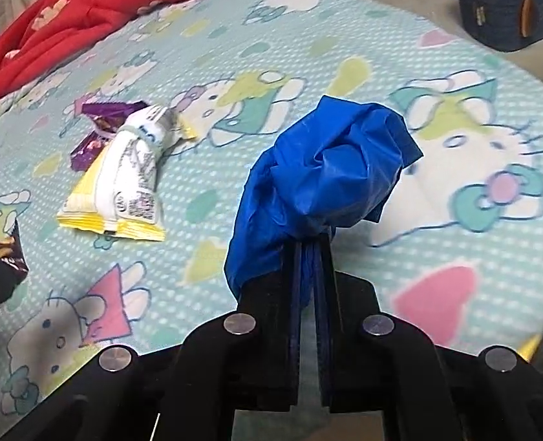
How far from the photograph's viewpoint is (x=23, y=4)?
39.52 inches

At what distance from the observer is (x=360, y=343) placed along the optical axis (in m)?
0.078

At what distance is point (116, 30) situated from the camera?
20.26 inches

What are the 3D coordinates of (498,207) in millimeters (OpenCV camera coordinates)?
(97, -2, 152)

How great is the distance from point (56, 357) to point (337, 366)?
0.189 meters

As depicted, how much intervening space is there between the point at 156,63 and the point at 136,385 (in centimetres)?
37.5

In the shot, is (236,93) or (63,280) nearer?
(63,280)

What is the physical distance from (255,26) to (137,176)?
21.0cm

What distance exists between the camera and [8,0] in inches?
38.48

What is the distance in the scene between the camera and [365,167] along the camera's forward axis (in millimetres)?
102

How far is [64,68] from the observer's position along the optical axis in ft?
1.663

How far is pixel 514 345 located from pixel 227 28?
371 mm

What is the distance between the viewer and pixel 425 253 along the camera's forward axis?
15.4 centimetres

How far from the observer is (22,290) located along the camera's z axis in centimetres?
23.9

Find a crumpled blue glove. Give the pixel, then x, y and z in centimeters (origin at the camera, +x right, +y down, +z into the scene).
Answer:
(322, 169), at (1.3, -1.3, 10.1)

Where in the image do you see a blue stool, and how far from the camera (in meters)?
(500, 0), 0.859 meters

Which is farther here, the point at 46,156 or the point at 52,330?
the point at 46,156

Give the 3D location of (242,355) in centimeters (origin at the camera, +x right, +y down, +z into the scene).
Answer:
(-0.6, 2.8, 7.7)

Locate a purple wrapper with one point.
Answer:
(100, 125)

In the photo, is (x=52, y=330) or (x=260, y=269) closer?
(x=260, y=269)
